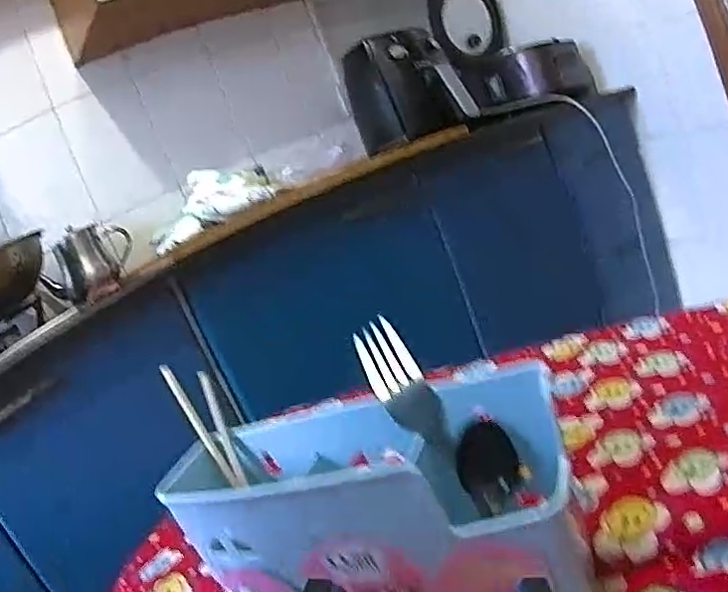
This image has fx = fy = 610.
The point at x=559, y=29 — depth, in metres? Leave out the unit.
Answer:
1.52
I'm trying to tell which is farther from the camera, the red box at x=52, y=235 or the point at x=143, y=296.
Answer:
Not in frame
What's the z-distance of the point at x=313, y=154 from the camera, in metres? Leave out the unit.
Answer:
1.53
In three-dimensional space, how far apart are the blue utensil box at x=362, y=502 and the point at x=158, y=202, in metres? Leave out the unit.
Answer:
1.22
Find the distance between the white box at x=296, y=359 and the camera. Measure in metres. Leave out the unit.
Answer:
Not found
